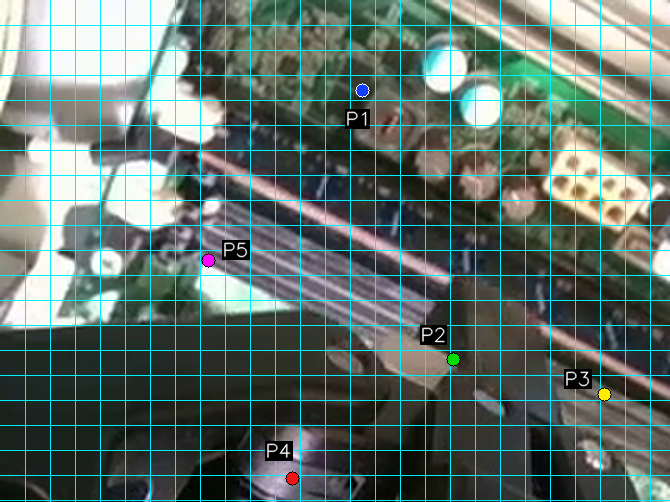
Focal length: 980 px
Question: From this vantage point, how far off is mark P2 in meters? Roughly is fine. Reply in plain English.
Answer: Mark P2 lies at roughly 0.13 m from the camera.

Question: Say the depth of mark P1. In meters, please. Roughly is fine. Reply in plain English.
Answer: Mark P1 sits 0.19 m from the camera.

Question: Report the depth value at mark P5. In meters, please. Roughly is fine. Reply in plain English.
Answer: From the look of it, mark P5 is 0.21 m from the camera.

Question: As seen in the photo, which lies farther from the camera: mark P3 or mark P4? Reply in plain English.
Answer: Looking at mark P3 and mark P4, the one further back is mark P3.

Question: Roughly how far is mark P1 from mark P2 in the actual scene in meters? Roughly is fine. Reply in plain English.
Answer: Mark P1 and mark P2 are 0.08 m apart.

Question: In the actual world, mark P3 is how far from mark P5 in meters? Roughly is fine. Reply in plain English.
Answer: The distance separating mark P3 and mark P5 is roughly 0.09 m.

